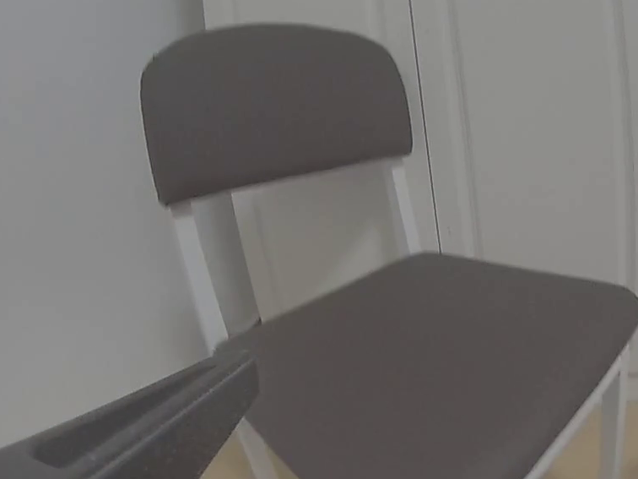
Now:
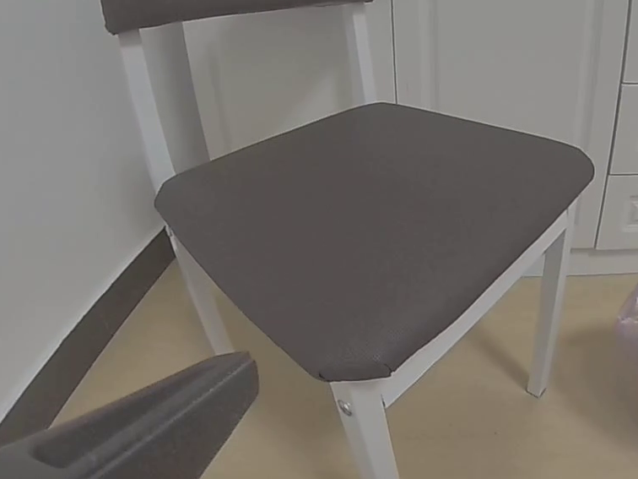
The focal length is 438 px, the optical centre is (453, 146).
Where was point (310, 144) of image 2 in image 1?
[360, 303]
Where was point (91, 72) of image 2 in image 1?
[141, 223]
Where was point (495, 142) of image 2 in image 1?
[541, 289]
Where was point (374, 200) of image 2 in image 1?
[427, 365]
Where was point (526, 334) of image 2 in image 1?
[589, 469]
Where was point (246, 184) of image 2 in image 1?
[299, 350]
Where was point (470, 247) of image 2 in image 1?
[525, 411]
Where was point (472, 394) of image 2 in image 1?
out of view
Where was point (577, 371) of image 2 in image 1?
out of view
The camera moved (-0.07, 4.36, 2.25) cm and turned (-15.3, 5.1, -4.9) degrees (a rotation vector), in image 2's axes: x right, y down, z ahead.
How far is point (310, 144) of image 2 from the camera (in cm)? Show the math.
In image 1: (360, 303)
Lens distortion: too large to triangulate
Estimated depth: about 52.3 cm
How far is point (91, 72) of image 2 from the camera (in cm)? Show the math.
In image 1: (141, 223)
Lens distortion: too large to triangulate
Estimated depth: about 70.0 cm
